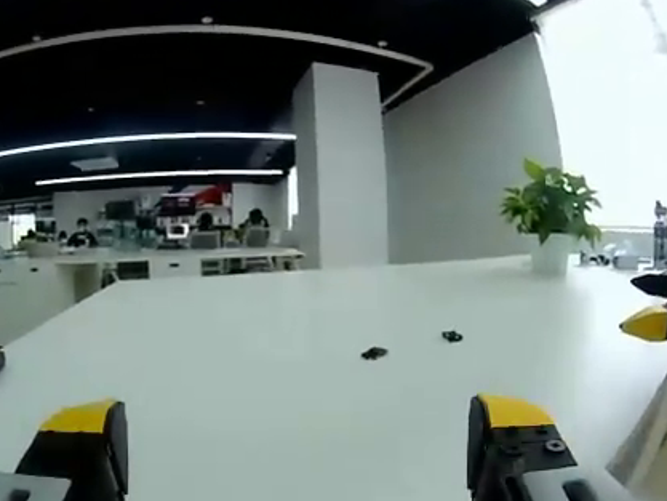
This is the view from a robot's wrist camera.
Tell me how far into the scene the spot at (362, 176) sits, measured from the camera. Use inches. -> About 149.0 in.
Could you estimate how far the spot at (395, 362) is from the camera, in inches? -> About 14.0 in.
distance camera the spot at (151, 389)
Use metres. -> About 0.266 m.
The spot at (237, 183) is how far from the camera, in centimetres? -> About 524.0 cm.
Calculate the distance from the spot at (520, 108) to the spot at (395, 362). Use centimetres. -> About 292.7 cm.
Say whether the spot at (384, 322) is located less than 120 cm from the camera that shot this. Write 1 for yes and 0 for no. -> 1
